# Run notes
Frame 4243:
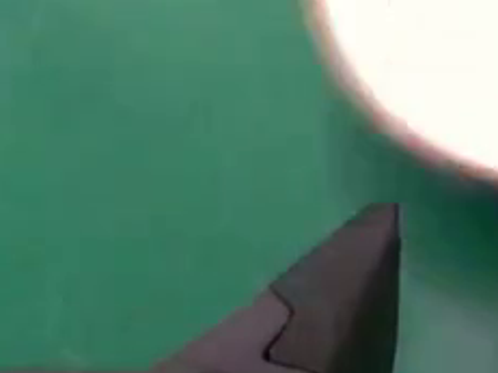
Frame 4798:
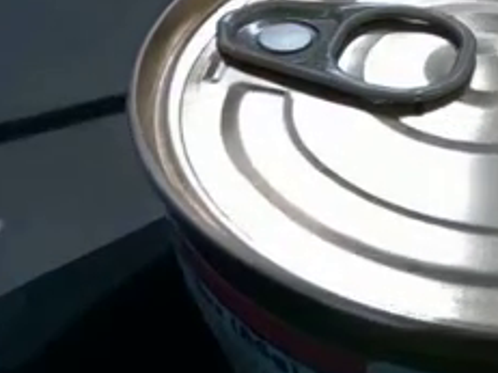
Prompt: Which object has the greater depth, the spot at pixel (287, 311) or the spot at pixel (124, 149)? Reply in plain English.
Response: It would be the spot at pixel (124, 149).

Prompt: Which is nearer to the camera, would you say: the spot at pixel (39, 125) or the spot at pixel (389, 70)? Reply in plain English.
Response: The spot at pixel (389, 70).

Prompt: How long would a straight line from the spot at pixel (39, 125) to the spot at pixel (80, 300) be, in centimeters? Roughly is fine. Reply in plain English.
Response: Best guess: 182 cm.

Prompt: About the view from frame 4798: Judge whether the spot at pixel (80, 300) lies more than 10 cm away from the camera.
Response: No

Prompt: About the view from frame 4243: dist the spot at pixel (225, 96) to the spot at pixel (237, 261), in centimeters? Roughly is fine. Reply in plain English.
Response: Roughly 4 cm.

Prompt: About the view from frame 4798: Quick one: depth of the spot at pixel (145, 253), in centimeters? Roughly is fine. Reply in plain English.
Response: It's about 9 cm away.

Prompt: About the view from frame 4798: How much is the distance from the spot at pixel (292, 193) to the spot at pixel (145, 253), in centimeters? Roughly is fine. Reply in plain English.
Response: Approximately 2 cm.

